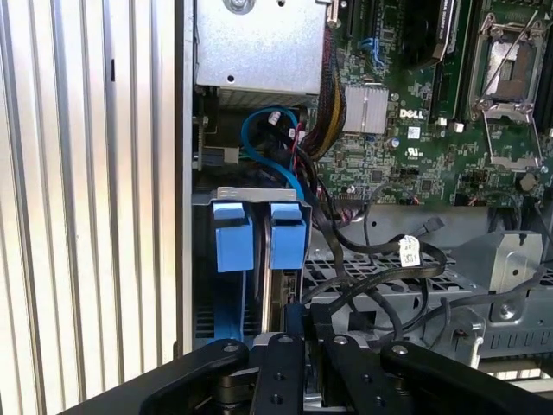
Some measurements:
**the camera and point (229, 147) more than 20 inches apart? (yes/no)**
No.

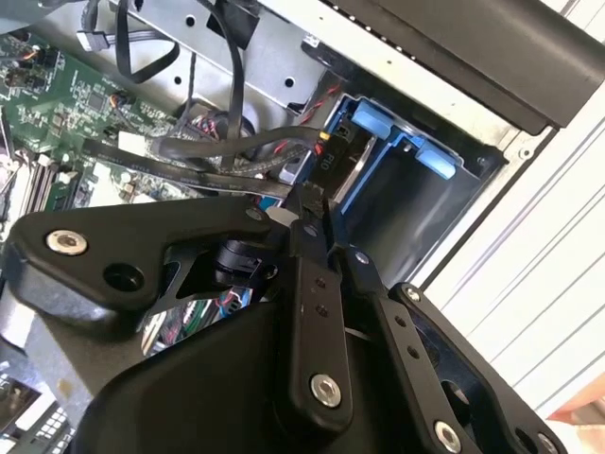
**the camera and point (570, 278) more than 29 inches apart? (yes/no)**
No.

